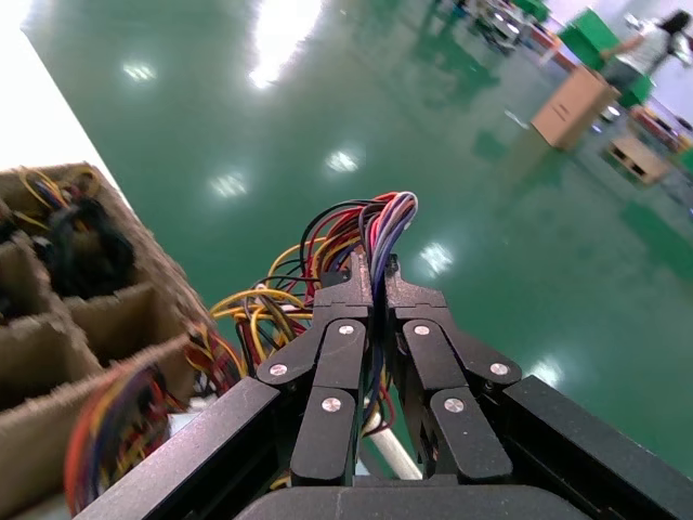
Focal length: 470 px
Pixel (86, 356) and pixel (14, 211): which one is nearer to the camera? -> Pixel (86, 356)
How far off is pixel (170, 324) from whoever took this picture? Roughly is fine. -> 0.48 m
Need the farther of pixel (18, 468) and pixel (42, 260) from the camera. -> Pixel (42, 260)
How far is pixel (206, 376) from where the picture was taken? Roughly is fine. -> 0.43 m
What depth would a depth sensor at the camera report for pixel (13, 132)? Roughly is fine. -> 0.84 m
